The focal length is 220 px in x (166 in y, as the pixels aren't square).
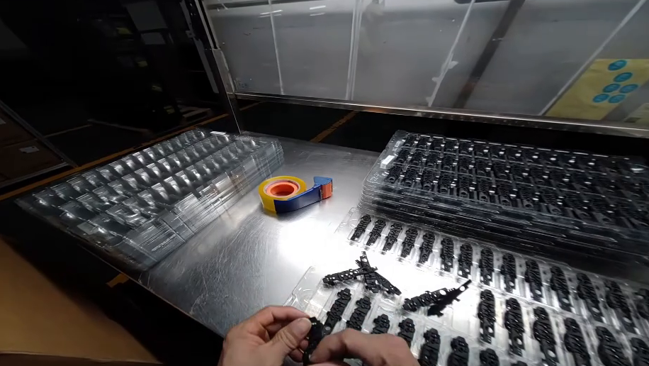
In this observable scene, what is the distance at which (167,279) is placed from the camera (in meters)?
0.35

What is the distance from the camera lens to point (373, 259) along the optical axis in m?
0.41

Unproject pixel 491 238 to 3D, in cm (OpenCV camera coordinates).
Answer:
(29.7, 13.1, 42.4)

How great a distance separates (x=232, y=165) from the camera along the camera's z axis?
50.8cm

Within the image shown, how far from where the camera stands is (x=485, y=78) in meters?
0.52

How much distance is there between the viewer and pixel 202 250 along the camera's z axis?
1.333ft

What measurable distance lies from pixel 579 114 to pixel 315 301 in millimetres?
694

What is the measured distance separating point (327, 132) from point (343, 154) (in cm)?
176.5

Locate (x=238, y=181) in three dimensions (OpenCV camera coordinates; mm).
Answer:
(-205, -4, 511)

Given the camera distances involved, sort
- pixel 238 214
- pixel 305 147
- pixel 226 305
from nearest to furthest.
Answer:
pixel 226 305 → pixel 238 214 → pixel 305 147

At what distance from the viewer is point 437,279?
0.37 metres

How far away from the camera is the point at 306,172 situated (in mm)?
652

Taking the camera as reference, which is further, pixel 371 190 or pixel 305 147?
pixel 305 147

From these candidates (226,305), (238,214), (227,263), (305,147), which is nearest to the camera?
(226,305)

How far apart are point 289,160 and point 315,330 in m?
0.57

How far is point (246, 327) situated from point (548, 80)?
0.75 metres

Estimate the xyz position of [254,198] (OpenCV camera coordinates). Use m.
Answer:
(-0.187, 0.053, 0.576)

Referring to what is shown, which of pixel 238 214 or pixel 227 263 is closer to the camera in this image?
pixel 227 263

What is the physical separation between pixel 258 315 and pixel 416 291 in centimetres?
23.8

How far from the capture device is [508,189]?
43.0 centimetres

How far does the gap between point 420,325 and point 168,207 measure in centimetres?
46.5

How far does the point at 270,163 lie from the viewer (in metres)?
0.61

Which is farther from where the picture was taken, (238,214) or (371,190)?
(238,214)
